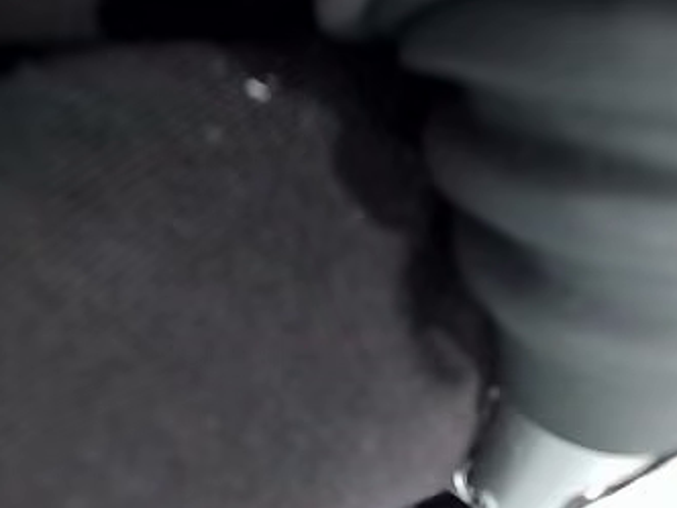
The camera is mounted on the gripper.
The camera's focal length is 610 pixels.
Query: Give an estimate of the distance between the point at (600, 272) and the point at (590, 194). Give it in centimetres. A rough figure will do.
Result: I'd say 1cm.
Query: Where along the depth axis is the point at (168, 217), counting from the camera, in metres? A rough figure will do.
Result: 0.06m, roughly.
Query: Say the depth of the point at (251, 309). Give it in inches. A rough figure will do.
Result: About 3in.
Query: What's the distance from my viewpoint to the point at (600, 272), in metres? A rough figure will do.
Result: Somewhere near 0.07m.
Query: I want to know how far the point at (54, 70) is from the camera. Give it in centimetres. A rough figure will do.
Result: Its depth is about 6cm.
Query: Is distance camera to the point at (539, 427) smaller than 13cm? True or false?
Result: true
